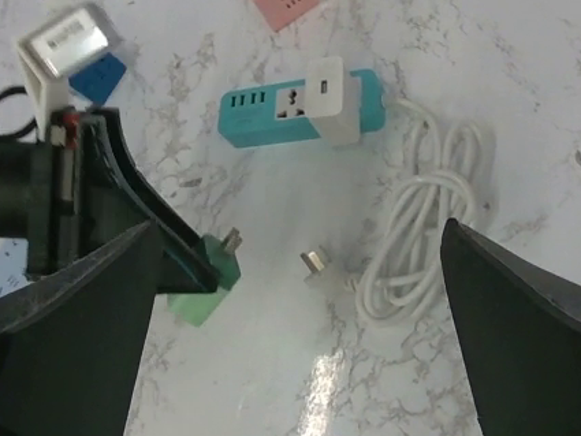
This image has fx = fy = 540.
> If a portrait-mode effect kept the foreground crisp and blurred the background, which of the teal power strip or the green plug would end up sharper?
The green plug.
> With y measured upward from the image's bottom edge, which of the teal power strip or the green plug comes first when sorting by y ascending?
The green plug.
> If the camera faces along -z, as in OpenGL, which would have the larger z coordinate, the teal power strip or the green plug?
The green plug.
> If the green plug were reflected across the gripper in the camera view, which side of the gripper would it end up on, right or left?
Right.
